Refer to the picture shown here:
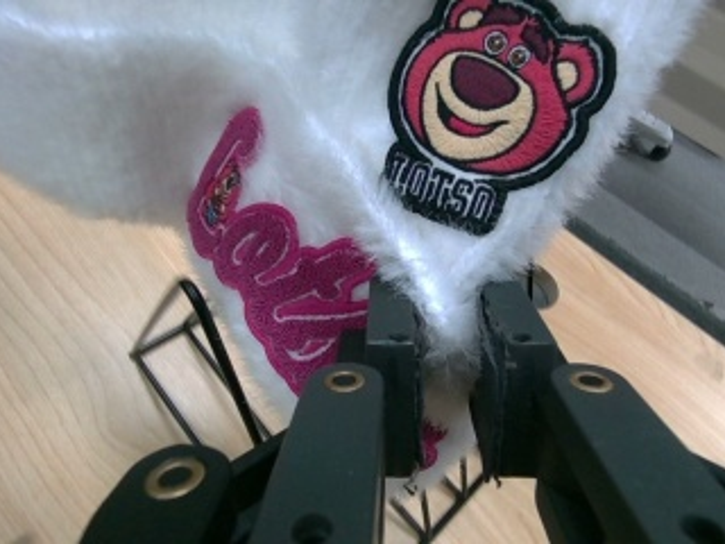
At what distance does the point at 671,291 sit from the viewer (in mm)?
1251

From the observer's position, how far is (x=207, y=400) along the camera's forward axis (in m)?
0.291

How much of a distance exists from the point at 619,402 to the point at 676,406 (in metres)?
0.346

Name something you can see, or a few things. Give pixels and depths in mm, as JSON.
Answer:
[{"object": "pink lettering", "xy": [291, 282], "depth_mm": 106}]

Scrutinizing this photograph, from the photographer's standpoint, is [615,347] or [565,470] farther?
[615,347]

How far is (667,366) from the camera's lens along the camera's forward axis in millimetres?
361

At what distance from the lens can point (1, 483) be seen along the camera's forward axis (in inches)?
9.86

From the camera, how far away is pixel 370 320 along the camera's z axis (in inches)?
3.33

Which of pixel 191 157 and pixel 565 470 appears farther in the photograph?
pixel 191 157

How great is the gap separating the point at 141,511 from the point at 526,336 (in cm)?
5.7

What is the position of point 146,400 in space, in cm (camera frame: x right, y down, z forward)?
(-12.2, 7.2, 28.6)

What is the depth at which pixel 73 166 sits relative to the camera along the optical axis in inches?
4.64

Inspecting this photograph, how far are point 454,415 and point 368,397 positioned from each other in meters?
0.038

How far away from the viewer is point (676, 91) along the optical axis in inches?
44.07

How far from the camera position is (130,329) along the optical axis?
311 mm

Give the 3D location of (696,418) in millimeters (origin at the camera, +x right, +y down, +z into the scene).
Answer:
(241, 105, 335)

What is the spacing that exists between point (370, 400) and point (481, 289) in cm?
3.8
